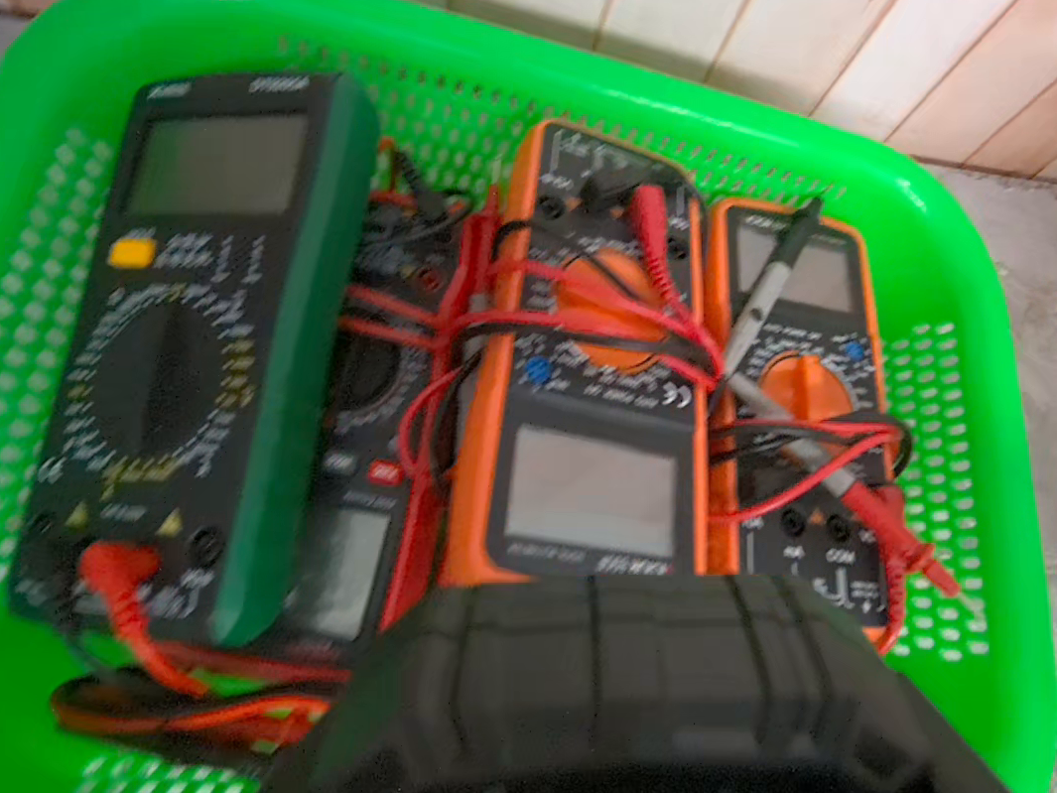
> On a mirror-reversed display of this view, which side of the dark green multimeter located at (187, 414) would the orange-cased multimeter located at (577, 496) show up on, left or right?
[A] right [B] left
B
> Which way does the dark green multimeter located at (187, 414) travel if it's shoved outward, away from the photo's middle, right or left?
[A] right [B] left
B
